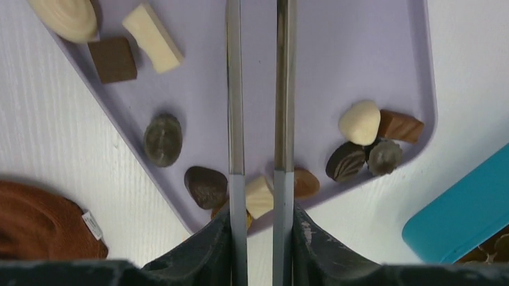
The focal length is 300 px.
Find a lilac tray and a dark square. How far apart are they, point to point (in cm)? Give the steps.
Lilac tray: pixel (362, 43), depth ≈ 21.1 cm
Dark square: pixel (111, 55), depth ≈ 16.7 cm
Gap in the image plane ≈ 15.7 cm
Depth gap = 21.1 − 16.7 = 4.4 cm
Total distance = √(gap in the image plane² + depth gap²) = √(15.7² + 4.4²) = 16.3 cm
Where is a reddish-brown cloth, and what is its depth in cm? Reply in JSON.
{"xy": [25, 223], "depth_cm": 21.5}
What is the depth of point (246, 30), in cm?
19.1
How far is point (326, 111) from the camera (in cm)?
22.9
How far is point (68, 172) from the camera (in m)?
0.21
